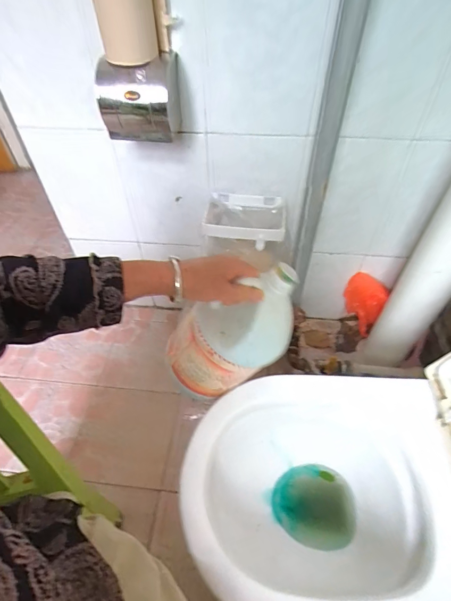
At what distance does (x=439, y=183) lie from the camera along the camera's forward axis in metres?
0.72

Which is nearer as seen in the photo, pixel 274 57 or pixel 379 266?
pixel 274 57

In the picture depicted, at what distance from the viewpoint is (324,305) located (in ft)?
3.52

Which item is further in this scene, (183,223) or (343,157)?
(183,223)

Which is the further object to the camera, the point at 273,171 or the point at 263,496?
the point at 273,171

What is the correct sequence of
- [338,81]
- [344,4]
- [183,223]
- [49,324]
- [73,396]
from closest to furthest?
[49,324] < [344,4] < [338,81] < [183,223] < [73,396]

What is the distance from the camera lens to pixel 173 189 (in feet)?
2.64

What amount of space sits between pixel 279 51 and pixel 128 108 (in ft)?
0.91

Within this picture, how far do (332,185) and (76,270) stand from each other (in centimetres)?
58.8

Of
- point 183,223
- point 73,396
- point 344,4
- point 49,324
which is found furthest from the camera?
point 73,396

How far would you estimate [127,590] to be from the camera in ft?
1.09

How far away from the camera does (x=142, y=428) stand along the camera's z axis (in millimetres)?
888

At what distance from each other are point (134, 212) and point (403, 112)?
2.062ft

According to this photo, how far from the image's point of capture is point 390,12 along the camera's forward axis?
1.630 ft

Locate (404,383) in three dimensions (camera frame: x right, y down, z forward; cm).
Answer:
(30.4, 14.1, 57.0)

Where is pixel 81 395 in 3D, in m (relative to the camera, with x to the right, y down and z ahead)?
(-0.407, 0.268, 0.947)

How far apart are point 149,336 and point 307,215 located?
60.9cm

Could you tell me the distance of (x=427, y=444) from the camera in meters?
0.56

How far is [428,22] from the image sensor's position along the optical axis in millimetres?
515

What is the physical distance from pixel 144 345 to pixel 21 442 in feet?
2.08

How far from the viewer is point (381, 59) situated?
0.56m

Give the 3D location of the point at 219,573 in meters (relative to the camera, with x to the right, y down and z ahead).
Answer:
(-0.008, 0.344, 0.424)

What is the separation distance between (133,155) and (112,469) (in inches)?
29.67
